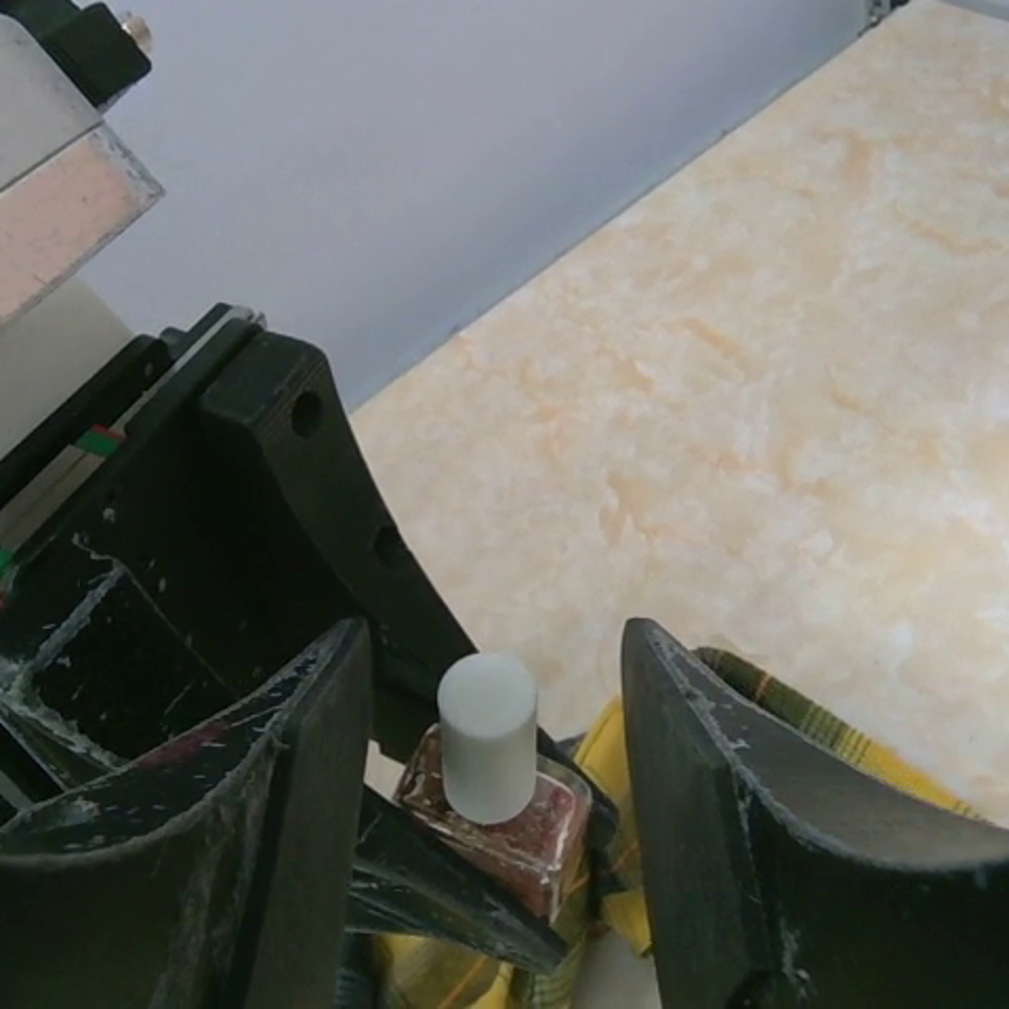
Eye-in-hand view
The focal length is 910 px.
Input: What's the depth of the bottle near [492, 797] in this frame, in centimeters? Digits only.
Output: 15.0
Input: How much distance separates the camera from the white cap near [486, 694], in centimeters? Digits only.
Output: 13.9
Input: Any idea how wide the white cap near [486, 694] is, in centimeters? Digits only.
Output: 1.4
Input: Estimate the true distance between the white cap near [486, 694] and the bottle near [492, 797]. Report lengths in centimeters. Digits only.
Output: 2.3
